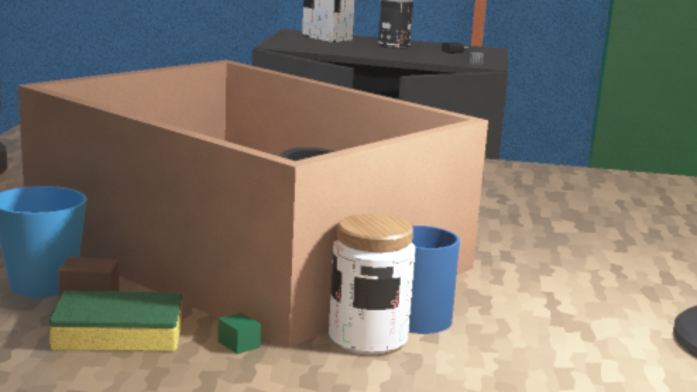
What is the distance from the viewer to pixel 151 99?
1.27 m

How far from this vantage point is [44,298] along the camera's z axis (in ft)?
3.38

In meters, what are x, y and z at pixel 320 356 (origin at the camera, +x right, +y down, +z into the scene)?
(-0.025, 0.144, 0.937)

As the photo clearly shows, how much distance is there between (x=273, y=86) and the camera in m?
1.30

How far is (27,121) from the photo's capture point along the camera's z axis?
114.5 centimetres

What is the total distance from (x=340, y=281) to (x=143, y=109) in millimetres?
442

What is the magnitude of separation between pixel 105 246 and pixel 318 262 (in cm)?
26.7

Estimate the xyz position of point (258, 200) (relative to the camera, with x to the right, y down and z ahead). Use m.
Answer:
(-0.079, 0.005, 0.938)

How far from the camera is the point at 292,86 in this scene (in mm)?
1280

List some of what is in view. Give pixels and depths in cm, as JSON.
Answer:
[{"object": "block", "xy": [239, 333], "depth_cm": 92.7}, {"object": "cup", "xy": [38, 234], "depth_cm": 100.3}, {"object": "jar", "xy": [371, 284], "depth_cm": 91.8}, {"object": "sponge", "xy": [116, 320], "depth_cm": 91.9}]

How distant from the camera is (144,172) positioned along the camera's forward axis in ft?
3.39

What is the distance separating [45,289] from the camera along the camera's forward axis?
3.377 ft

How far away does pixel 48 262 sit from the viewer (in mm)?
1018
